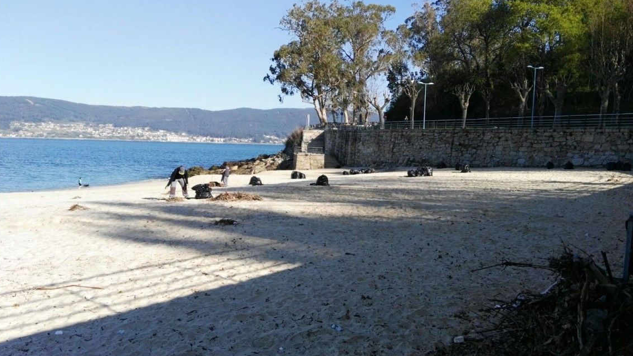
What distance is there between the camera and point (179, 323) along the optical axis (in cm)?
547

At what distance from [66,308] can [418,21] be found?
169 ft

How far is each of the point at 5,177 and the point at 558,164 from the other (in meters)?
43.1

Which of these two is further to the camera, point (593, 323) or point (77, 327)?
point (77, 327)

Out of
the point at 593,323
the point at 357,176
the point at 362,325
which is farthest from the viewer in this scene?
the point at 357,176

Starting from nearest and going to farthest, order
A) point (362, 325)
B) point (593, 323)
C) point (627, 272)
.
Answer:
point (593, 323)
point (627, 272)
point (362, 325)

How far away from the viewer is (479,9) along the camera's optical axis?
40.1 m

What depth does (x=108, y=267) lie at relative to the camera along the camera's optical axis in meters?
7.95

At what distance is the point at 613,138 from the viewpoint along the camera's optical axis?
2405 cm

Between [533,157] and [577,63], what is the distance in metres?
11.1

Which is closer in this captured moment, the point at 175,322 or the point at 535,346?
the point at 535,346

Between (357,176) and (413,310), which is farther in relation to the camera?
(357,176)

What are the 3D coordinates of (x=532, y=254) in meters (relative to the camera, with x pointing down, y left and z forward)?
(1.35, -3.81, 8.09)

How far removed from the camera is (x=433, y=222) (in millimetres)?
11143

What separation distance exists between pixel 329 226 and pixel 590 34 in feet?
103

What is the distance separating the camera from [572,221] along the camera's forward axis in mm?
10629

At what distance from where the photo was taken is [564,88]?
3325 cm

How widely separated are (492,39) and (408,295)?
4027cm

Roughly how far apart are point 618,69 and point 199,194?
26401 millimetres

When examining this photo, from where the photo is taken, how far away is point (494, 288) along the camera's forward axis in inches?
250

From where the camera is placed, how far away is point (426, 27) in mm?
50519

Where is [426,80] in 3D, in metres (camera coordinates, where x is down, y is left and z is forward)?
(-10.56, -11.98, 49.83)

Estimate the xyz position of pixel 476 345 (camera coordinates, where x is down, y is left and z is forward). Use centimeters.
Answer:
(149, -143, 408)
